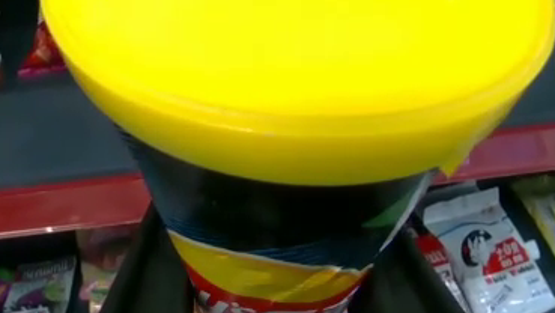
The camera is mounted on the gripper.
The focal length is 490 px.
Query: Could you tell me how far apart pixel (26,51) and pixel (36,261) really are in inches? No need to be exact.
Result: 17 inches.
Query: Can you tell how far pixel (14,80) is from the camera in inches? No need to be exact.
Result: 19 inches.
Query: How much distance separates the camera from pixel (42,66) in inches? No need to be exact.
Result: 19 inches.
